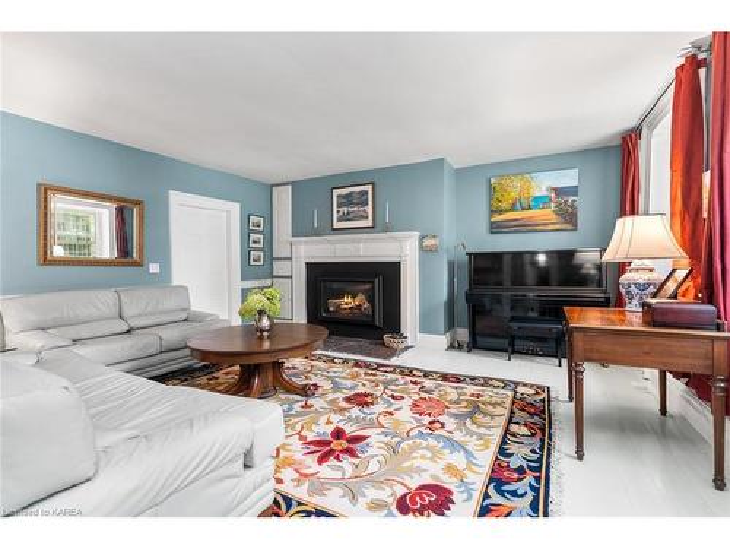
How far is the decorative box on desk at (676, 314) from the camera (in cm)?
171.5
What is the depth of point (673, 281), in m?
2.297
